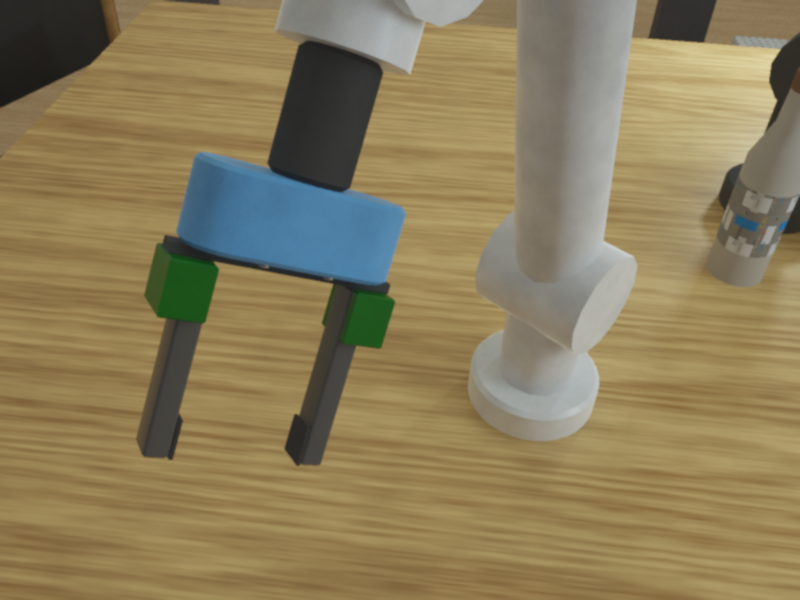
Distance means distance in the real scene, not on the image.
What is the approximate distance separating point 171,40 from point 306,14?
1028 millimetres

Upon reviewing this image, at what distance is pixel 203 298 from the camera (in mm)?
355

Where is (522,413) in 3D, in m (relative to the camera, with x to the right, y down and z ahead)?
(0.102, 0.095, 0.644)

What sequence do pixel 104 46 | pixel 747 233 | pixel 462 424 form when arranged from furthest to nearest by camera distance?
pixel 104 46 → pixel 747 233 → pixel 462 424

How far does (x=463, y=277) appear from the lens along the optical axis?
2.718ft

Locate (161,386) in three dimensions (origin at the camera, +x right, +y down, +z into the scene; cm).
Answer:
(-11.3, 4.1, 36.5)

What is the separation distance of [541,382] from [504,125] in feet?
1.775

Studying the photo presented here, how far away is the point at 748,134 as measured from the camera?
1093 millimetres

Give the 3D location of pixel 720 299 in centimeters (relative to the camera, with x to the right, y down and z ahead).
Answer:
(33.9, -0.1, 81.7)

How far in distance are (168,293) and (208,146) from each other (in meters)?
0.711

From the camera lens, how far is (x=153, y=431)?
1.213ft

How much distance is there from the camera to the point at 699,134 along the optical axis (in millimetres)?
1088

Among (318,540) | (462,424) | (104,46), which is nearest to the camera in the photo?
(318,540)

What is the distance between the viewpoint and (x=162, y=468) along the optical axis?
629mm

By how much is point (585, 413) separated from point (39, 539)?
0.443 metres

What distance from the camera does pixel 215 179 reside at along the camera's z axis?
0.340 metres

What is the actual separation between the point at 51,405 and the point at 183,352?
37.6 cm

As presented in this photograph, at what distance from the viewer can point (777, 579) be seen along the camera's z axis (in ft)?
1.886

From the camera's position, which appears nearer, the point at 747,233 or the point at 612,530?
the point at 612,530

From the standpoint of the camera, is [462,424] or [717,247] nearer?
[462,424]

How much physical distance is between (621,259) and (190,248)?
335 millimetres

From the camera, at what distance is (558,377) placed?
0.646 meters
